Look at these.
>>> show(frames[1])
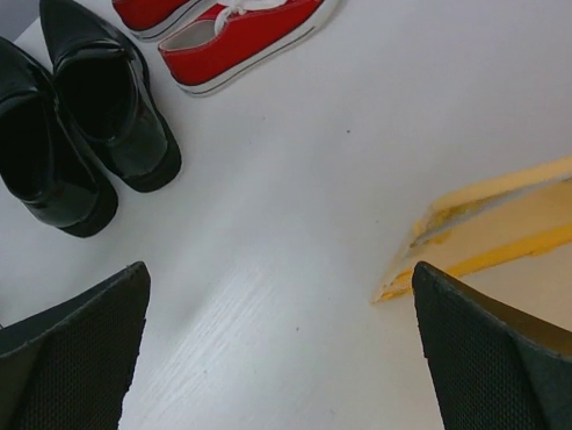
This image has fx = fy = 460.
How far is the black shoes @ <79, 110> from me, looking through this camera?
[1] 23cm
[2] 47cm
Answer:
[2]
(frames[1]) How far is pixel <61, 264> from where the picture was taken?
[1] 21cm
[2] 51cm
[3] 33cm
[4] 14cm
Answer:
[2]
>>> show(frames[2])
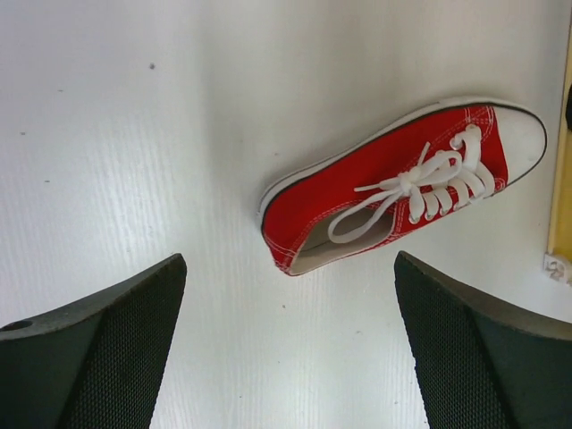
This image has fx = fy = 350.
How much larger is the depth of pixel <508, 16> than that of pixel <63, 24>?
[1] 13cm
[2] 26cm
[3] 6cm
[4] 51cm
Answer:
[3]
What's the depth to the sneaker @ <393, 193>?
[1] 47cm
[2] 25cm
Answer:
[2]
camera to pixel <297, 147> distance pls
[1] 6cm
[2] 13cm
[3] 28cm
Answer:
[3]
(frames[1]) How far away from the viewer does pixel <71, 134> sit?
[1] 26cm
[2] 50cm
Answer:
[2]
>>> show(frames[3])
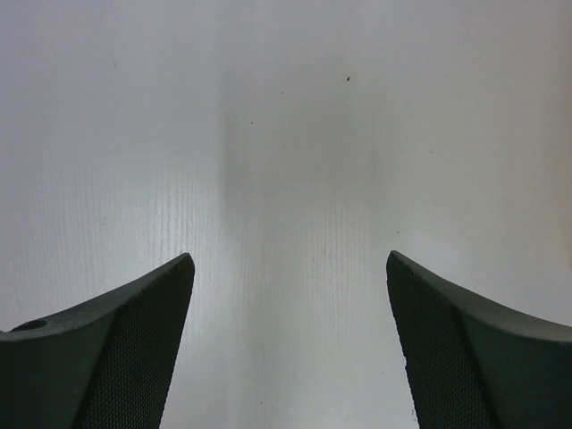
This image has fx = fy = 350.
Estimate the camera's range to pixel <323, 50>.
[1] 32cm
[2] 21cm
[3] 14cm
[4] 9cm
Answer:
[1]
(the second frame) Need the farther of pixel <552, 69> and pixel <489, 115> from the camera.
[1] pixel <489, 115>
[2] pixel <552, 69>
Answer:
[2]
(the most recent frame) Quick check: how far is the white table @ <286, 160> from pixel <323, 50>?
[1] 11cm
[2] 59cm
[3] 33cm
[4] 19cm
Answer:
[1]
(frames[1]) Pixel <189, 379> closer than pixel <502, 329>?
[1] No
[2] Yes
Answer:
[1]
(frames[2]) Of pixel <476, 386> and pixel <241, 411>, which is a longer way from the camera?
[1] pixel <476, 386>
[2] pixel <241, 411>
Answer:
[2]
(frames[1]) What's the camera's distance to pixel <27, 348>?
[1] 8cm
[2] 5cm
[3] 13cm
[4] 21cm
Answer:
[1]
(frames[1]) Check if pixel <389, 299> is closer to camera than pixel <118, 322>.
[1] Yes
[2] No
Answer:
[2]
